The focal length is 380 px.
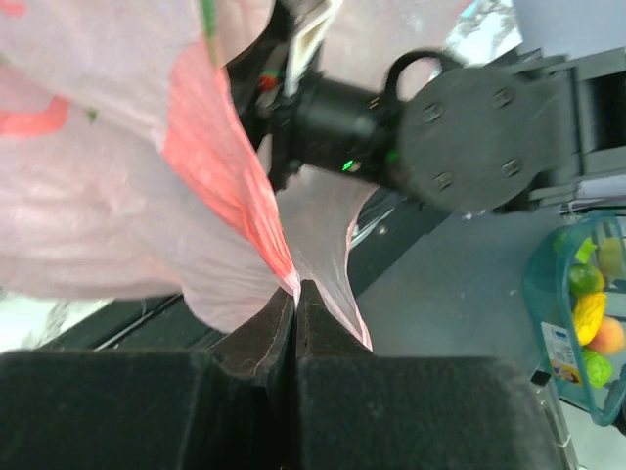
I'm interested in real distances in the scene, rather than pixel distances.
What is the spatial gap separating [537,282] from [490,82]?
0.605 m

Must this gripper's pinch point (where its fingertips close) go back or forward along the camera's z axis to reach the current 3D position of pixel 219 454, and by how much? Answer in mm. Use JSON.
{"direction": "back", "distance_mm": 104}

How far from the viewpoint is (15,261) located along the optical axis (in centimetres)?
26.8

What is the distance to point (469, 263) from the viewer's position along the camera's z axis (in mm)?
584

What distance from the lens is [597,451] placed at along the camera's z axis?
123.8 centimetres

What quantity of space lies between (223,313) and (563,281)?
52.3cm

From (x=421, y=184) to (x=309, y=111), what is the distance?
0.091m

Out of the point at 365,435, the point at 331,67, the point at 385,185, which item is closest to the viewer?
the point at 365,435

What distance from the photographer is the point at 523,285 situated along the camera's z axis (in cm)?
67.0

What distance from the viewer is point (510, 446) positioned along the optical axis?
0.028m

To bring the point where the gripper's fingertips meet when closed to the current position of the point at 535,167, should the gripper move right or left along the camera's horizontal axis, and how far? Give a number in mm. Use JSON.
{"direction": "right", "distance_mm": 95}

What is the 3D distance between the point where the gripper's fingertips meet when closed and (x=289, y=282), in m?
0.019

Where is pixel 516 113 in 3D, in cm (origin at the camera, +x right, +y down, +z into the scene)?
(7.9, -5.0, 14.9)

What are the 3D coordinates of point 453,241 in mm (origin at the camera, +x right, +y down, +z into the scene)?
(202, 2, 561)

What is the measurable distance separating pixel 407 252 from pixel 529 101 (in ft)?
1.202

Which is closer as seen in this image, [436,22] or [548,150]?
[548,150]

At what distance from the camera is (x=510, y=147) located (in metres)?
0.151

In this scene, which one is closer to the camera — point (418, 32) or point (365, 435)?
point (365, 435)

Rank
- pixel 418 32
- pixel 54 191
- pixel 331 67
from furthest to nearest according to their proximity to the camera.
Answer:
pixel 418 32 > pixel 331 67 > pixel 54 191

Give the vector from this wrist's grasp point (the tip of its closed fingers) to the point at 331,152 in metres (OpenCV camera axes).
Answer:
(0.015, -0.070, 0.076)

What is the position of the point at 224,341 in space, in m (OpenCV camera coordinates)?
(-0.021, 0.023, 0.086)

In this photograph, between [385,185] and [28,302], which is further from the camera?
[28,302]

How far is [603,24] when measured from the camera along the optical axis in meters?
0.591

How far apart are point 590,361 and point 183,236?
0.776 metres

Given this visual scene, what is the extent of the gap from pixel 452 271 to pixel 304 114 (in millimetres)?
421

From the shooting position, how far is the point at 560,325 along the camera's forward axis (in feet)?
2.046

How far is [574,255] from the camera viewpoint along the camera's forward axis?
0.597 metres
